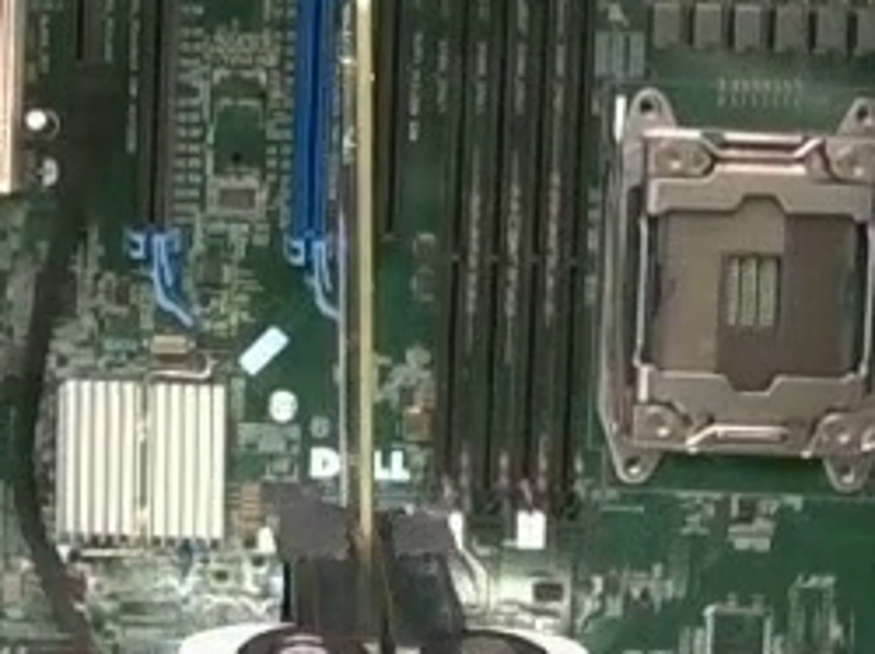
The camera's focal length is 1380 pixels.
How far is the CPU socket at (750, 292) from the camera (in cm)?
35.5
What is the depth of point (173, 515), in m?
0.360
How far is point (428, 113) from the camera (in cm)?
36.2
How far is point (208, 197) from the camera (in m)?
0.365
